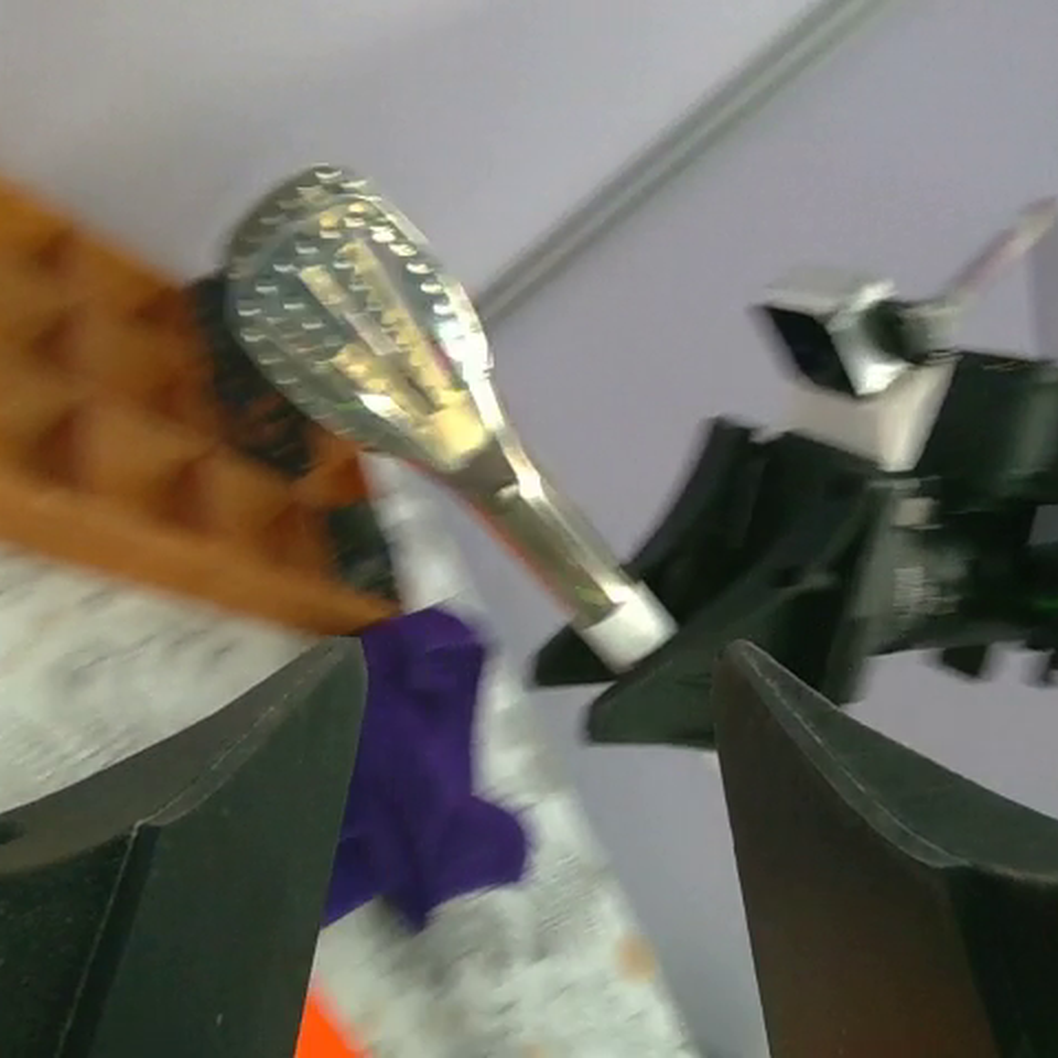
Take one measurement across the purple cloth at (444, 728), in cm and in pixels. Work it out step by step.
True size ≈ 19.8 cm
Opposite edges: (420, 927), (458, 621)
Apparent size = √((458 - 420)² + (927 - 621)²) = 308 px
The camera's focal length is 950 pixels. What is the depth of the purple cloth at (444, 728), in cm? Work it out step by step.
Depth = focal length × true size / apparent size = 950 × 19.8 / 308 = 61.1 cm
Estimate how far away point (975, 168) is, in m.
0.785
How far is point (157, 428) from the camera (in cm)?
58.2
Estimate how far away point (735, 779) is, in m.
0.134
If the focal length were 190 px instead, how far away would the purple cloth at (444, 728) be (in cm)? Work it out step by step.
Depth = focal length × true size / apparent size = 190 × 19.8 / 308 = 12.2 cm
